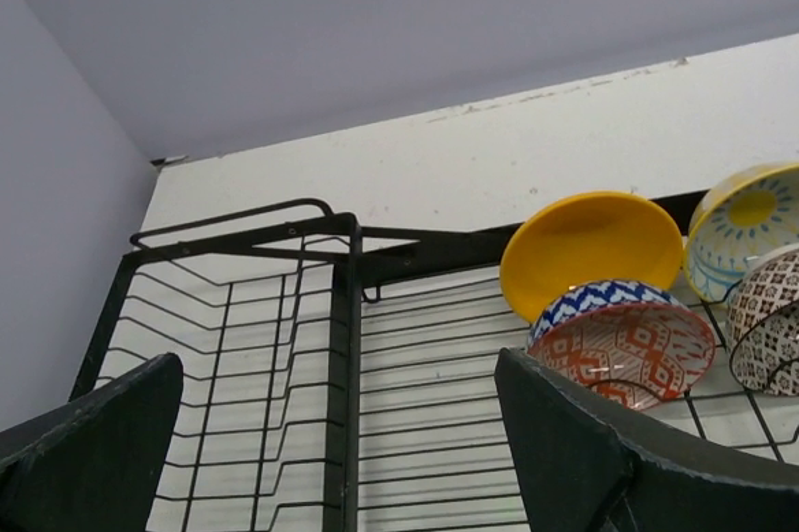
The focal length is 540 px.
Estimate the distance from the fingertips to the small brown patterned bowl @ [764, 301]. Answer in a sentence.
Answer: Distance from the claw tips to the small brown patterned bowl @ [764, 301] is estimated at 0.282 m.
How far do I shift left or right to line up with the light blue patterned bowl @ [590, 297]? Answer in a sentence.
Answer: Lining my fingers up with the light blue patterned bowl @ [590, 297] takes a sideways move of 0.141 m to the right.
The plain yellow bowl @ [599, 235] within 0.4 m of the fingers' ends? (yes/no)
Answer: Yes
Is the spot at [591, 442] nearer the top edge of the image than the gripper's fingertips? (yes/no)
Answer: No.
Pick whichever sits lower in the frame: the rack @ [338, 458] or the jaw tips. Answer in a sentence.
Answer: In the frame, the rack @ [338, 458] appears lower than the jaw tips.
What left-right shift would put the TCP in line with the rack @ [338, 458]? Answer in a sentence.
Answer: The arm's lateral step to align the jaws with the rack is 0.013 m to the left.
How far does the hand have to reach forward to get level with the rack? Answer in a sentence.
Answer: Only counting the approach direction, the rack is forward of the fingertip plane by 0.064 m.
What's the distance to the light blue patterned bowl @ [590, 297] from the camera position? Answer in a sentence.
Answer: The light blue patterned bowl @ [590, 297] is at a depth of 0.318 m.
